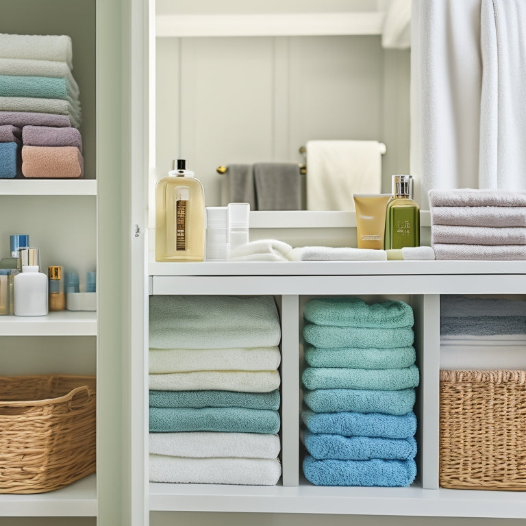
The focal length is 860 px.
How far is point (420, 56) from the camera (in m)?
1.93
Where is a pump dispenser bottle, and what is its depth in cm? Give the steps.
Position in the image: (179, 216)
Opposite edges: (179, 159), (179, 260)
Size in pixels = 260 - 159 = 101 px
True size: about 20.5 cm
Depth = focal length * true size / size in pixels = 860 * 20.5 / 101 = 174.6 cm
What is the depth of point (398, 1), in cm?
200.9
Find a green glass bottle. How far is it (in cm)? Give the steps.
Position in the image: (401, 216)
Opposite edges: (401, 248), (402, 175)
Size in pixels = sqrt((402 - 401)^2 + (248 - 175)^2) = 73 px
True size: about 15.5 cm
Depth = focal length * true size / size in pixels = 860 * 15.5 / 73 = 182.6 cm
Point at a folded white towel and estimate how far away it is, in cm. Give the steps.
Position in the image: (214, 360)
Opposite edges: (149, 360), (279, 359)
Size in pixels = sqrt((279 - 149)^2 + (360 - 359)^2) = 130 px
True size: about 26.0 cm
Depth = focal length * true size / size in pixels = 860 * 26.0 / 130 = 172.0 cm
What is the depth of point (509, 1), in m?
1.92
